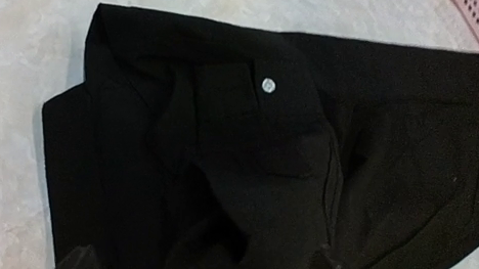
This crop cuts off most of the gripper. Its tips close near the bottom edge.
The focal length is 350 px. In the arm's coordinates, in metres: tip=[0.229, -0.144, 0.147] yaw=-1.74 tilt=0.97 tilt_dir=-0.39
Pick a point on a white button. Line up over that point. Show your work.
White button: pixel (268, 83)
Going straight down, the gripper lands at: (143, 263)
Offset right in the image ≈ 0.091 m
Offset up in the image ≈ 0.139 m
Image right, in the arm's axes = (cos(yaw), sin(yaw)) = (cos(-1.74), sin(-1.74)) = (-0.168, -0.986)
Image up, in the arm's axes = (-sin(yaw), cos(yaw)) = (0.986, -0.168)
Move = offset right × image right + offset up × image up = 0.091 × (-0.168, -0.986) + 0.139 × (0.986, -0.168) = (0.122, -0.113) m
New position = tip + move = (0.229, -0.144) + (0.122, -0.113) = (0.351, -0.257) m
Length of the move = √(0.122² + (-0.113)²) = 0.166 m
Lined up already (within 0.02 m)? 0.166 ≥ 0.02, so no
